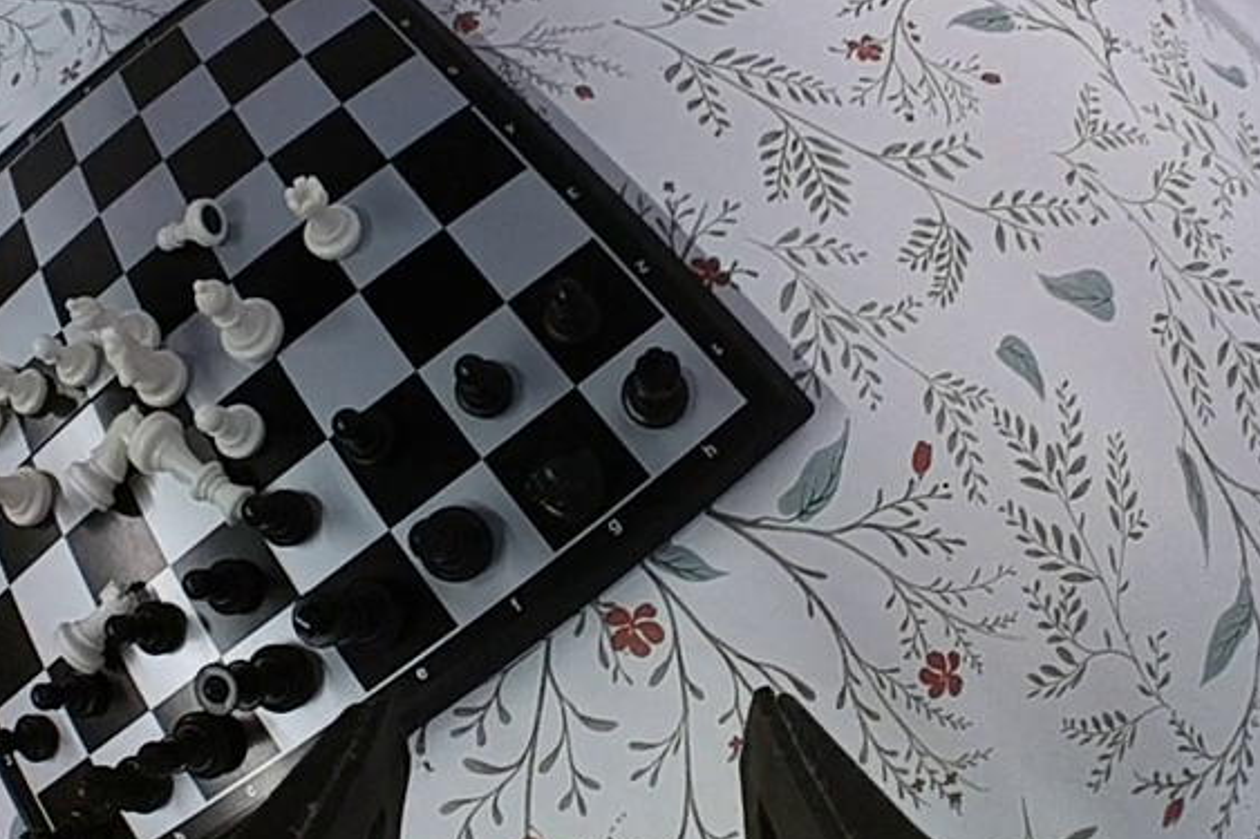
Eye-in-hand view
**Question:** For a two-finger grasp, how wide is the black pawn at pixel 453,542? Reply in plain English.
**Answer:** 1.9 cm or so.

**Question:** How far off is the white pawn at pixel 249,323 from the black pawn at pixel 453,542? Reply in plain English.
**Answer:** Straight line: 8.8 cm.

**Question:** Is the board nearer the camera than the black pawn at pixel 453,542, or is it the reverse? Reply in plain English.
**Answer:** Looks like the black pawn.

